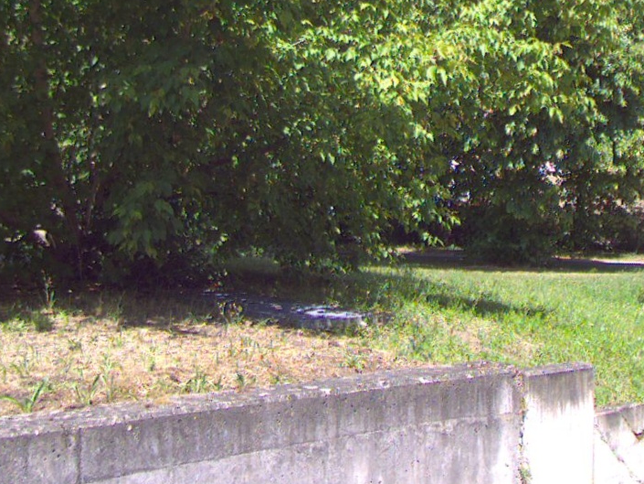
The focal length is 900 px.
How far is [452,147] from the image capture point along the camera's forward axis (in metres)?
21.4

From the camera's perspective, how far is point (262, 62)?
578 centimetres

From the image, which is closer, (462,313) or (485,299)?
(462,313)

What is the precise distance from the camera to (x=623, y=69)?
19.4m

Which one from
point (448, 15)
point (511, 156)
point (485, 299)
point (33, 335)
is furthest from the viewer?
point (511, 156)

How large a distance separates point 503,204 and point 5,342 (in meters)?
16.8

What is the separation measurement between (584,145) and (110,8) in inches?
600

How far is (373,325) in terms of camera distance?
19.1 feet

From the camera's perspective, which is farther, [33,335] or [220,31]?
[220,31]

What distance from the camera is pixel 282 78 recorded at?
693cm

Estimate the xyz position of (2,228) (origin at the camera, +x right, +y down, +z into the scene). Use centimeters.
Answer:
(-249, -10, 682)

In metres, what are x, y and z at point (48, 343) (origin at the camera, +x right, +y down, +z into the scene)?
(-1.35, 0.48, 4.36)

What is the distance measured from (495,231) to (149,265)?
14.9 metres

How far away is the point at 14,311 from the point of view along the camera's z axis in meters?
5.61

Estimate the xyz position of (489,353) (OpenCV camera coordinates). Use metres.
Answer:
(0.96, 0.62, 5.37)

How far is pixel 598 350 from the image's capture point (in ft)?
23.8

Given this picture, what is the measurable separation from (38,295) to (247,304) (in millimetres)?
1575

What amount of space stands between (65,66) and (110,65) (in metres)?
0.75

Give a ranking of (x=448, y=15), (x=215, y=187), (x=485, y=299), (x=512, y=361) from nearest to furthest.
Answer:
(x=512, y=361), (x=448, y=15), (x=215, y=187), (x=485, y=299)

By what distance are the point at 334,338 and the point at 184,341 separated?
941mm

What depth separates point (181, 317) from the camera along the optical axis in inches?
215

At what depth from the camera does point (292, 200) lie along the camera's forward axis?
326 inches

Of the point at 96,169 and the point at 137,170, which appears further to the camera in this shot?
the point at 96,169
